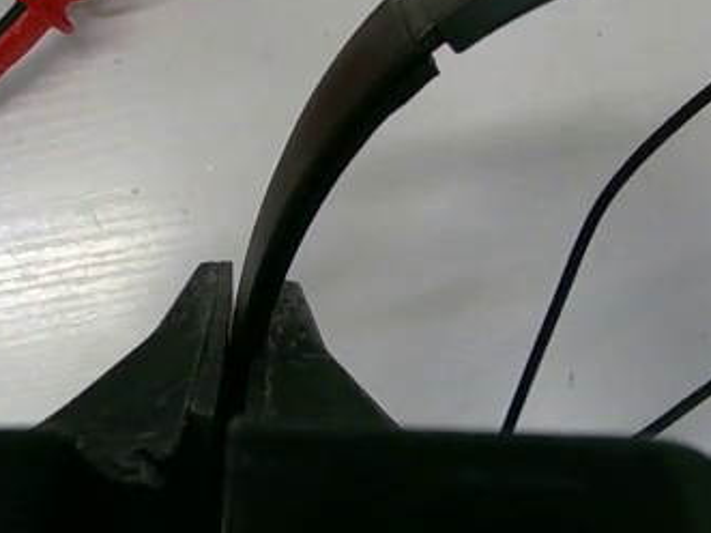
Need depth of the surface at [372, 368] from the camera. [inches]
Estimated at 12.5 inches.
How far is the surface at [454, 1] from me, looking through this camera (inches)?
Its depth is about 3.4 inches.
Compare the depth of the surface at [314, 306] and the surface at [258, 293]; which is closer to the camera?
Going with the surface at [258, 293].
